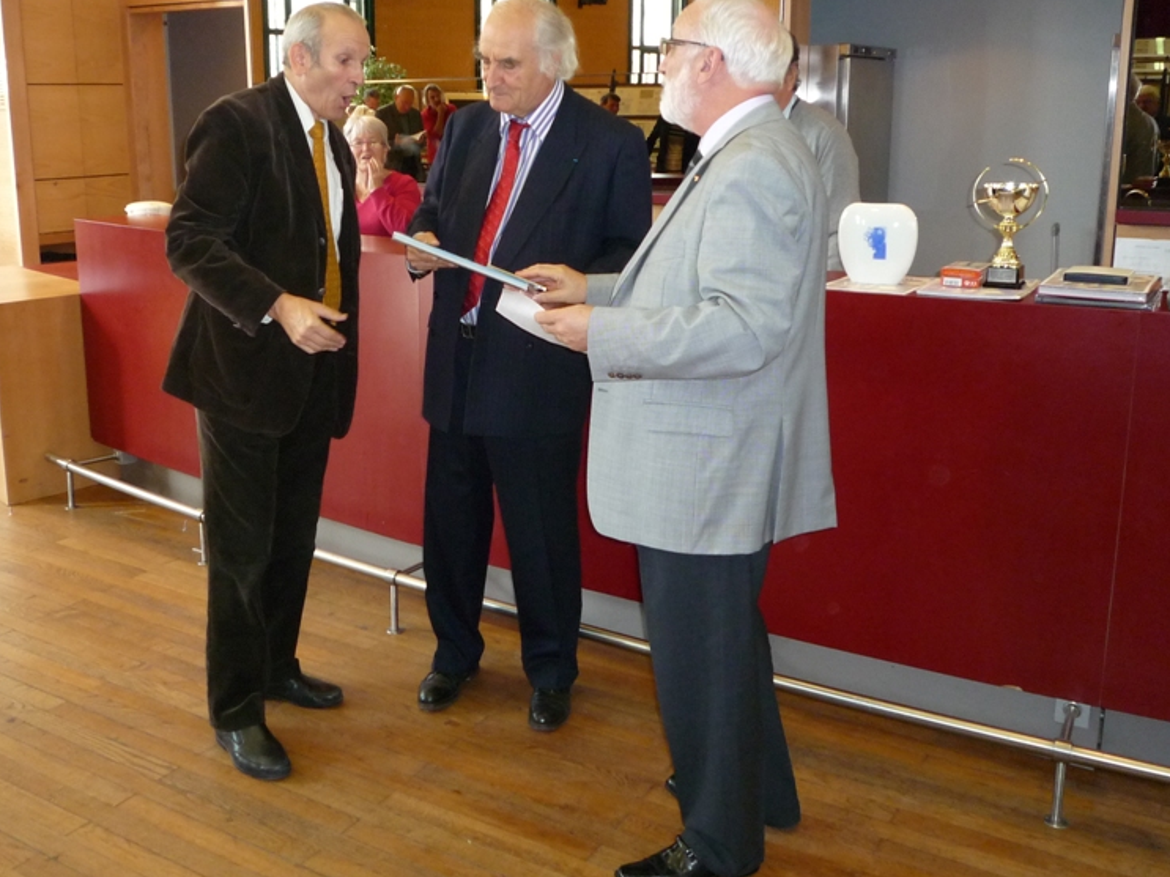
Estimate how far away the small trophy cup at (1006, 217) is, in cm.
260.2
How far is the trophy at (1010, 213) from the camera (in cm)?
260.2
